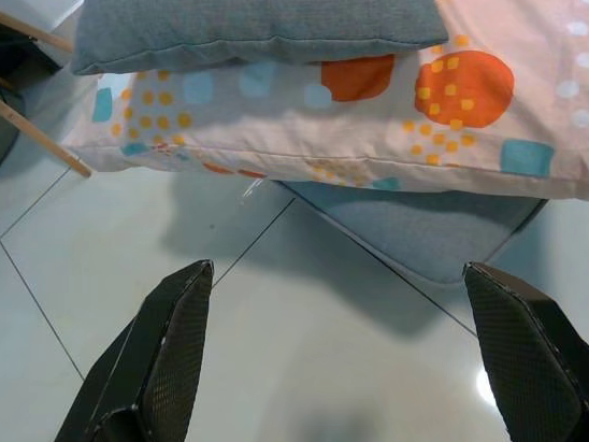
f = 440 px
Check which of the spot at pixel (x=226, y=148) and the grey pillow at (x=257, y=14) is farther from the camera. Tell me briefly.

The spot at pixel (x=226, y=148).

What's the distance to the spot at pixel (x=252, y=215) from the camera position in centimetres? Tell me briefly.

Looks like 95.7 centimetres.

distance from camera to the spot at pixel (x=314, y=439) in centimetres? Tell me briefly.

Approximately 76.3 centimetres.

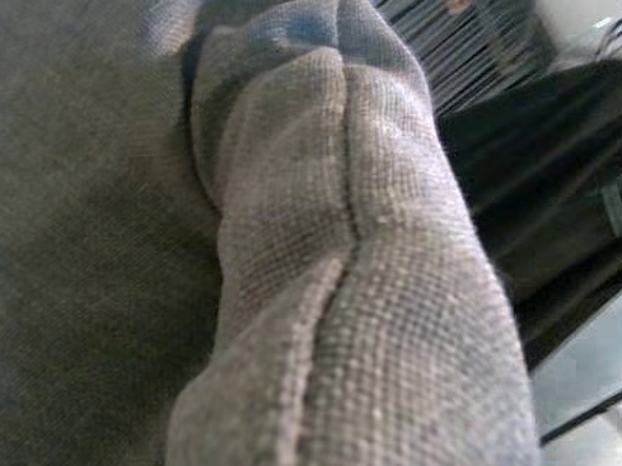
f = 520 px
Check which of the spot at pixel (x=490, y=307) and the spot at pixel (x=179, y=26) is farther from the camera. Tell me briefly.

The spot at pixel (x=179, y=26).

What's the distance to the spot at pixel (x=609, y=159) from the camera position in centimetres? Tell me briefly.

Looks like 58.1 centimetres.

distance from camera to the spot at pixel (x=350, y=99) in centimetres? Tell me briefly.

Approximately 7.2 centimetres.

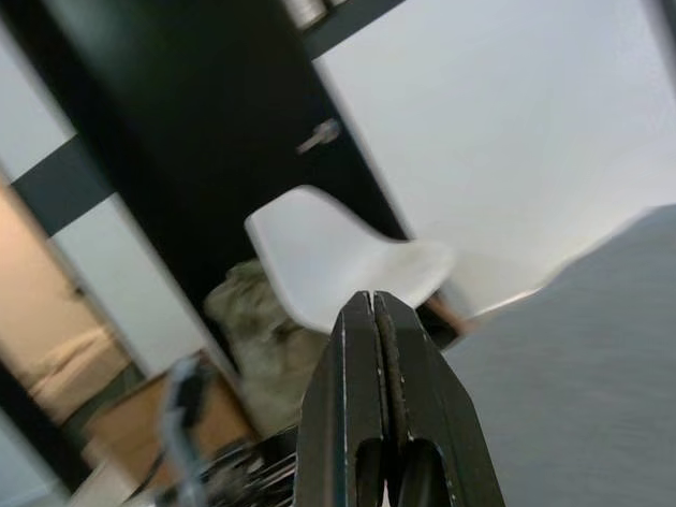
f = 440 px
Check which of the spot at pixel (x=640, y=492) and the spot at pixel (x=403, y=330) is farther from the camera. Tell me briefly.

The spot at pixel (x=640, y=492).

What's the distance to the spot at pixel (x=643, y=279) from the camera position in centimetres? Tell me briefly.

Looks like 30.5 centimetres.

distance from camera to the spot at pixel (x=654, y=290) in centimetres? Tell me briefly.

Approximately 29.1 centimetres.

